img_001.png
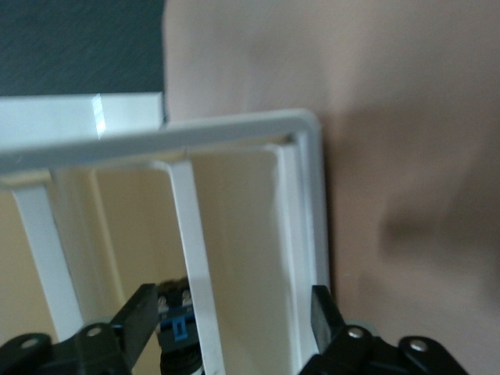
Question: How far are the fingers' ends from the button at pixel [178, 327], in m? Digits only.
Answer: 0.064

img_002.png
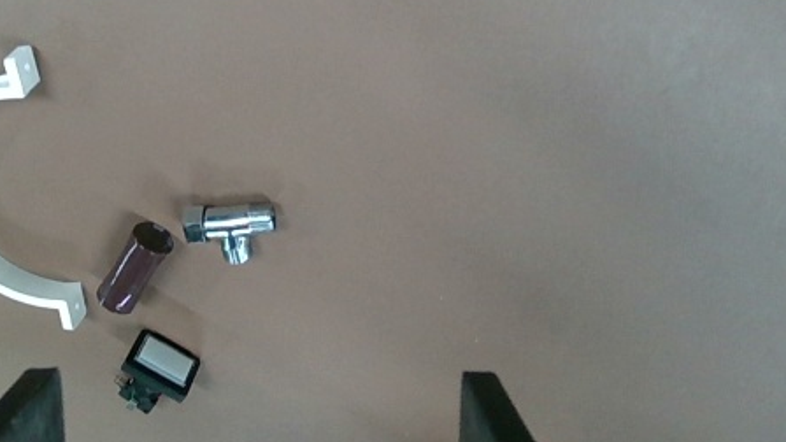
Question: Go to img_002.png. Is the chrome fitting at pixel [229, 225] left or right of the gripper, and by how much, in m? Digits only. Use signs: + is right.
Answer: -0.038

